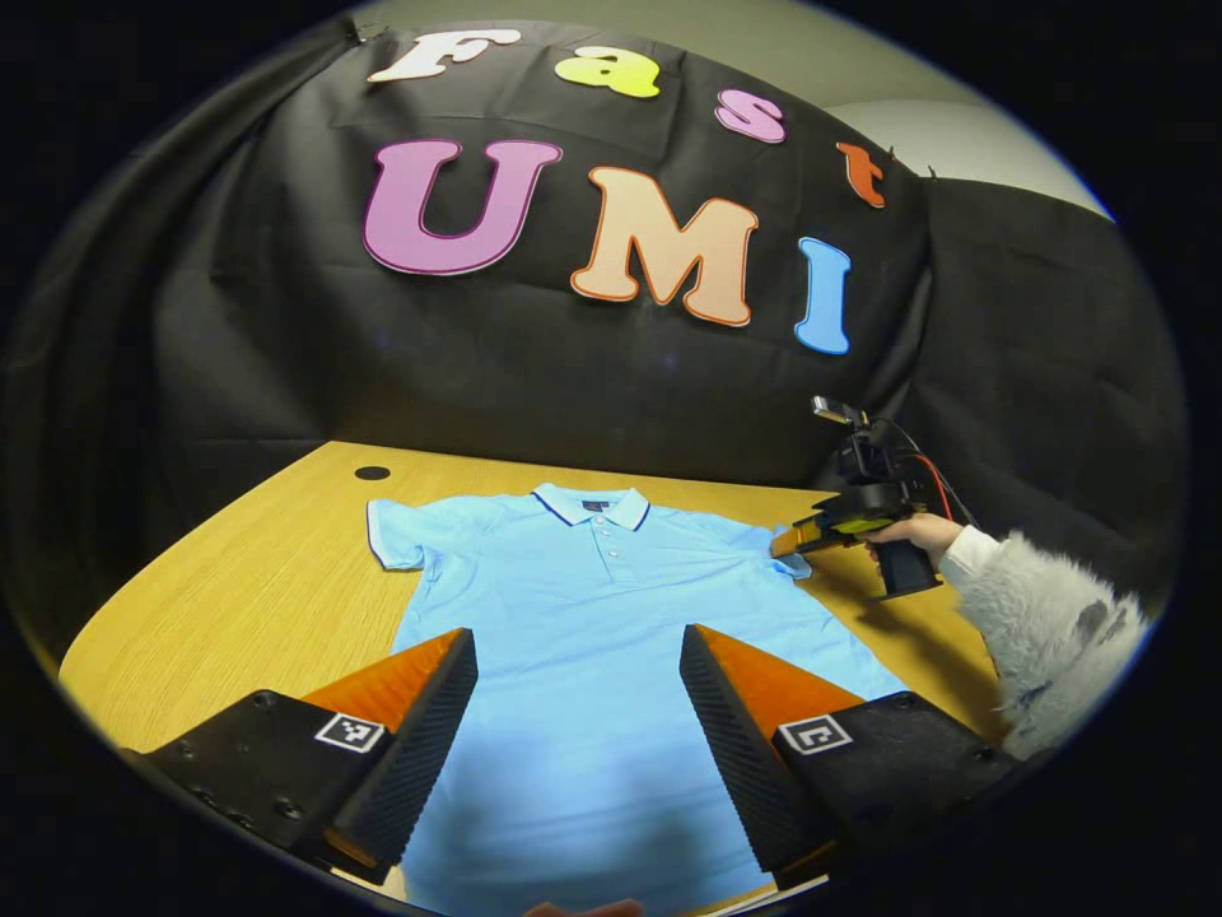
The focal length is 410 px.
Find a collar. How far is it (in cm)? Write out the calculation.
Pixel: (628, 504)
Edges: (544, 503), (648, 511)
Apparent span = √((648 − 544)² + (511 − 503)²) = 104 px
True span ≈ 13.3 cm
Distance from the camera = focal length × true span / apparent span = 410 × 13.3 / 104 = 52.4 cm
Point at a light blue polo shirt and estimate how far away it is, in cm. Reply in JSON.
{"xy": [537, 562], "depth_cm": 36.9}
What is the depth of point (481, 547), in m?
0.386
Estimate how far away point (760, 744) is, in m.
0.068
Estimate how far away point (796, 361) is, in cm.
67.1
